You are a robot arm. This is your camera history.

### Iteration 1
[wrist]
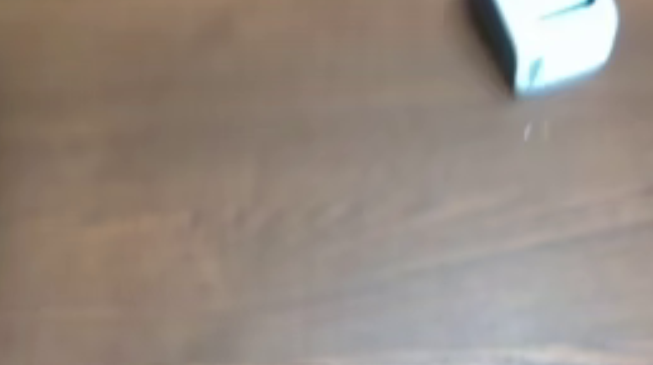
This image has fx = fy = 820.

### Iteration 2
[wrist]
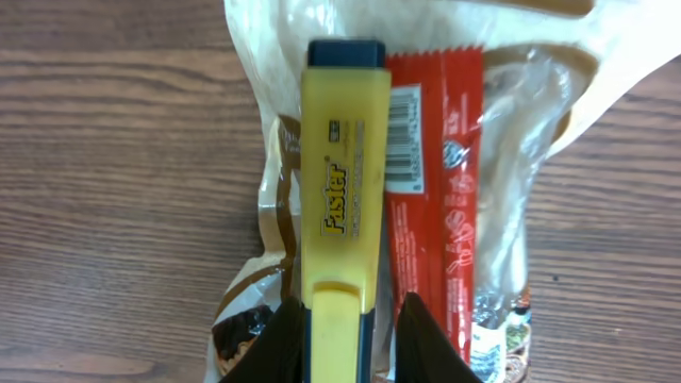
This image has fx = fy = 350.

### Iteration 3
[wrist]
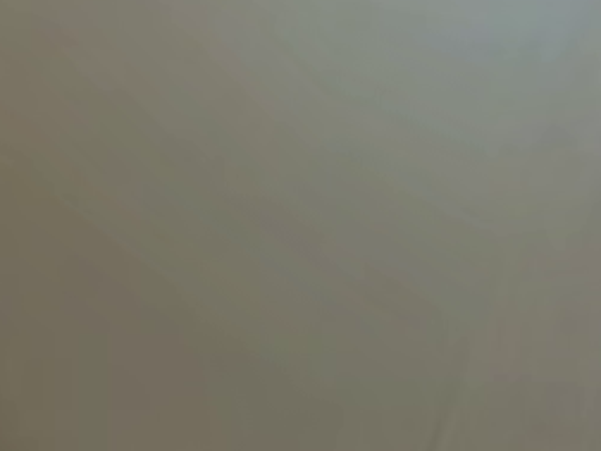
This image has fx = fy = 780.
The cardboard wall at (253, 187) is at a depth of 669 millimeters.
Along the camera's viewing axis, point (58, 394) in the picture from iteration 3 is 687 millimeters out.
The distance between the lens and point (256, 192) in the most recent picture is 669 millimeters.
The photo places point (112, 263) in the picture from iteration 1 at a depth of 626 millimeters.
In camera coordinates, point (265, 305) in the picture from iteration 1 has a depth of 612 millimeters.
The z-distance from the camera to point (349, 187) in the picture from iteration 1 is 659 millimeters.
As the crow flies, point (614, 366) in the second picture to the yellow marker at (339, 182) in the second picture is 164 millimeters.
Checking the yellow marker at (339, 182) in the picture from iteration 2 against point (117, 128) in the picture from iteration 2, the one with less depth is the yellow marker at (339, 182) in the picture from iteration 2.
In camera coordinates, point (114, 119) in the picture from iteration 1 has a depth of 688 millimeters.
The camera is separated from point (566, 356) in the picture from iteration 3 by 682 millimeters.
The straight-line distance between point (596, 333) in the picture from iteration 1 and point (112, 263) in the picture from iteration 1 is 358 millimeters.
